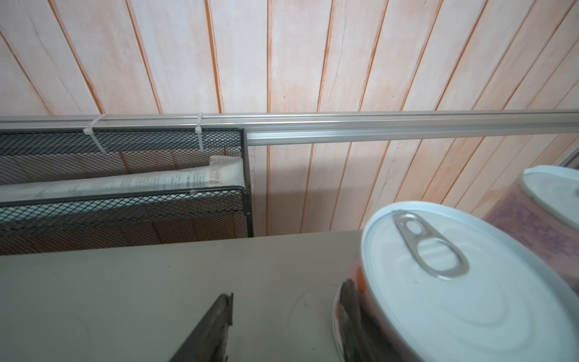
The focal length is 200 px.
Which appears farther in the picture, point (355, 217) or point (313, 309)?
point (355, 217)

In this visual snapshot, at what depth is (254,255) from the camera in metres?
0.15

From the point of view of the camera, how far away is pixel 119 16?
203 millimetres

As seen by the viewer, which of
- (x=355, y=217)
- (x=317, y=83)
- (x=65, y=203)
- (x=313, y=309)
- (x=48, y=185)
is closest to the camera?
(x=313, y=309)

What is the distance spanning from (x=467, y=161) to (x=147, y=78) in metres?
0.58

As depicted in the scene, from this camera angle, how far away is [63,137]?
211 mm

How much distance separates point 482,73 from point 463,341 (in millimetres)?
415

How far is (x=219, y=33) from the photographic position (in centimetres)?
22.8

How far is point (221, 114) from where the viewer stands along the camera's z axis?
263 millimetres

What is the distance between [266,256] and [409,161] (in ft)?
1.21

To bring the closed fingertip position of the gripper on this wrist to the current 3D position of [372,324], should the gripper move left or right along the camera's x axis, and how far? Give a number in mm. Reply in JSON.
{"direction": "right", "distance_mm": 33}

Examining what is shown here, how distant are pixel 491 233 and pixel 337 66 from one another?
0.25 metres

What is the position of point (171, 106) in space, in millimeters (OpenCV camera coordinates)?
(-144, -95, 260)

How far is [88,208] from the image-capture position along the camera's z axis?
158mm

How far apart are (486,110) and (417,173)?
14.1cm

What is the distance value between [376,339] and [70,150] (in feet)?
1.04

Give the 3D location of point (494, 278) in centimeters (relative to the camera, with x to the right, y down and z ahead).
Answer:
(8.2, 3.3, 7.9)

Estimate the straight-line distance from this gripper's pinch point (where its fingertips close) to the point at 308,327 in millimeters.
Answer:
38

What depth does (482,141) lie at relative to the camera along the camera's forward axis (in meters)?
0.40

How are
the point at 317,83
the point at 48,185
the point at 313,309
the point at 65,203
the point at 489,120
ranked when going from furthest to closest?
the point at 489,120, the point at 317,83, the point at 48,185, the point at 65,203, the point at 313,309

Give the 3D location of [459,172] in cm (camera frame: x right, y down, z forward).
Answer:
(38.1, -2.8, 43.9)

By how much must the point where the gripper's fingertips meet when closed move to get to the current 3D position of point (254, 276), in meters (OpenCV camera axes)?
(-0.019, 0.007, 0.044)

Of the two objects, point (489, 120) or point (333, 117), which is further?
point (489, 120)

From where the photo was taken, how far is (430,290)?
0.241ft

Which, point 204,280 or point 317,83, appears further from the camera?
point 317,83

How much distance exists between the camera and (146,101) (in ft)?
0.82

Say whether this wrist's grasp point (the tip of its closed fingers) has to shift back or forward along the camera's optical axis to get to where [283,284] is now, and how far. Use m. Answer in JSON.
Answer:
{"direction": "forward", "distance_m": 0.041}
